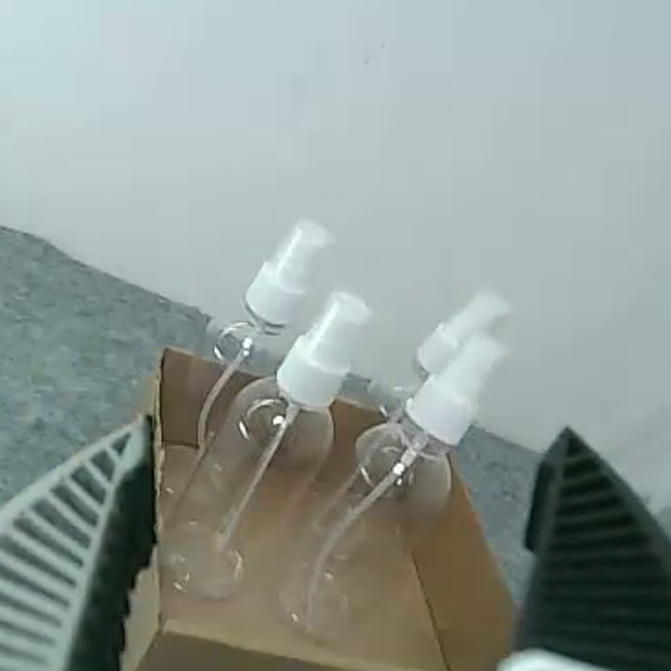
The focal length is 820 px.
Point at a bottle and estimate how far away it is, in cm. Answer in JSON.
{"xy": [277, 424], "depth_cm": 31.2}
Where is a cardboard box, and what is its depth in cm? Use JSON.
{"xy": [208, 668], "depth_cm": 27.1}
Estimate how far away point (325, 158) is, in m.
0.494
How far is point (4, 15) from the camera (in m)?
0.468
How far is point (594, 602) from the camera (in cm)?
8.9
